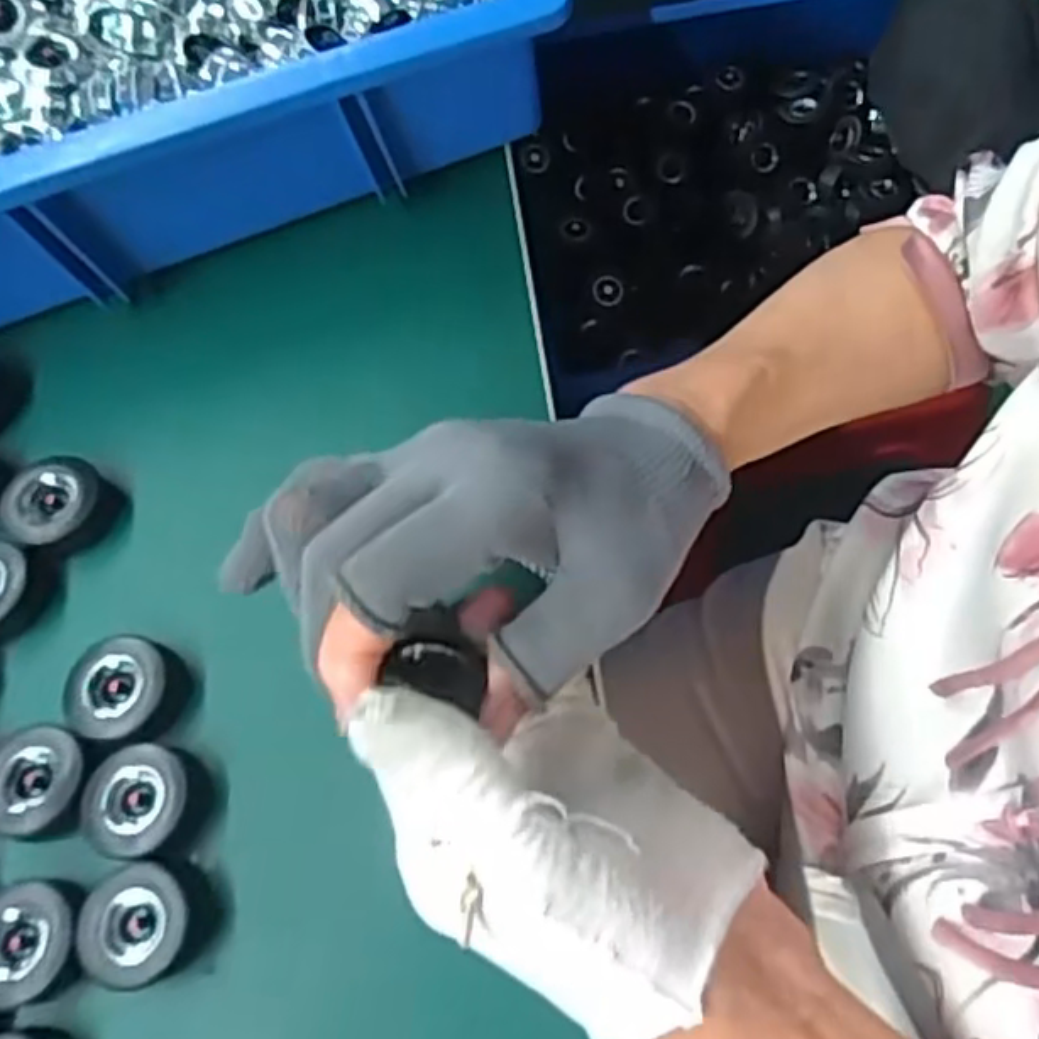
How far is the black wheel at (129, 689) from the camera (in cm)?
37.1
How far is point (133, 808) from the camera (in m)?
0.341
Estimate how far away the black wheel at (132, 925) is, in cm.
33.7
